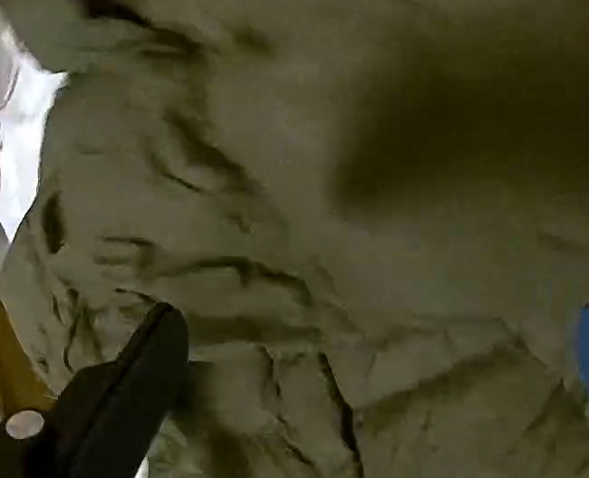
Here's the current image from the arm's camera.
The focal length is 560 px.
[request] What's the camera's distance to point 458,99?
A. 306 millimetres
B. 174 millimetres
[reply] B.
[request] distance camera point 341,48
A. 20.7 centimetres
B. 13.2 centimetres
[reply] A.
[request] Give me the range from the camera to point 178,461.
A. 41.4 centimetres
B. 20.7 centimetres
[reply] A.
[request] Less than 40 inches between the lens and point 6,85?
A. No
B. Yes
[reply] B.
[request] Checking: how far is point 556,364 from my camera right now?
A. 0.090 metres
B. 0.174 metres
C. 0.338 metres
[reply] B.
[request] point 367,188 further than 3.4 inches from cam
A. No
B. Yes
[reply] B.
